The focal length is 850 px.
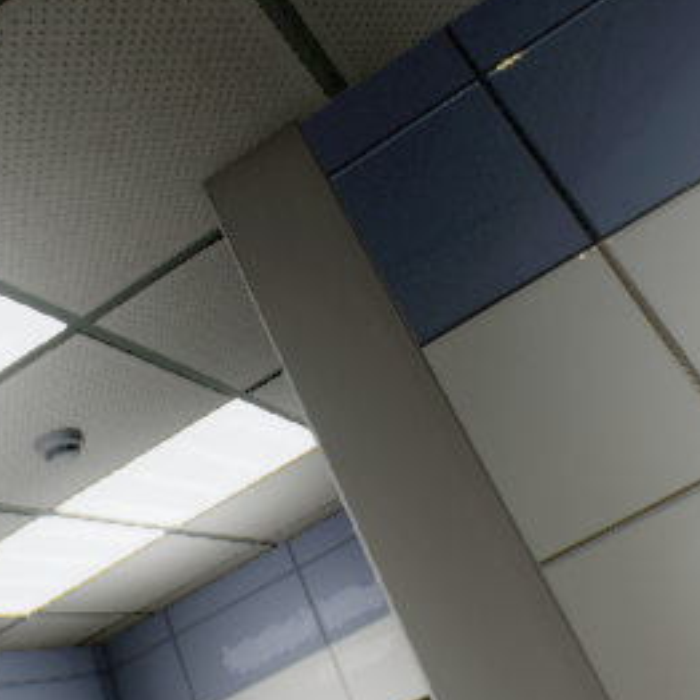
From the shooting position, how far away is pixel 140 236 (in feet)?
7.34

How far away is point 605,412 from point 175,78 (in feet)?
3.72

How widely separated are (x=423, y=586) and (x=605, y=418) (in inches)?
18.9

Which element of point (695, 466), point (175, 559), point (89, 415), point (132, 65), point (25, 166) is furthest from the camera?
point (175, 559)

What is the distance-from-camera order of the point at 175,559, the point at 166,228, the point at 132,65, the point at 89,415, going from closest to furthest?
the point at 132,65, the point at 166,228, the point at 89,415, the point at 175,559

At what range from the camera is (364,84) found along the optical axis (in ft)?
6.85

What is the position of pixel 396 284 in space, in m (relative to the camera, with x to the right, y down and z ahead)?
(0.10, -0.15, 1.92)

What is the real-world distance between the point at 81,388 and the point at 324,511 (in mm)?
2827

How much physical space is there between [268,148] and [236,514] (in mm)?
2950

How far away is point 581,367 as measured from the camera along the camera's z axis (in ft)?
5.68

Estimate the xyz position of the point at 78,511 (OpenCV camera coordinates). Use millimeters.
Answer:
(-1187, 691, 3696)

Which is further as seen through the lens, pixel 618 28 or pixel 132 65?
pixel 618 28

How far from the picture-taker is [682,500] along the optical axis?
161cm

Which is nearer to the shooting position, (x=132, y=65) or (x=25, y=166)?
(x=132, y=65)

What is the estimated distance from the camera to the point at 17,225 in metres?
2.00

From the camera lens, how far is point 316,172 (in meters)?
2.04

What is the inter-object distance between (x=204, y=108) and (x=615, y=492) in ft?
3.96

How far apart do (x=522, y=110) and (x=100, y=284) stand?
122cm

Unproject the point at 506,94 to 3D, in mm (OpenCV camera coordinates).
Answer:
(351, -587, 1941)

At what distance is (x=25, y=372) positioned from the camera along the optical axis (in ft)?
8.41

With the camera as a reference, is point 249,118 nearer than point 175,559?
Yes

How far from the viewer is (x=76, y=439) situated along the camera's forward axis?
2.99 meters

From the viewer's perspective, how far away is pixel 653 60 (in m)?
1.84
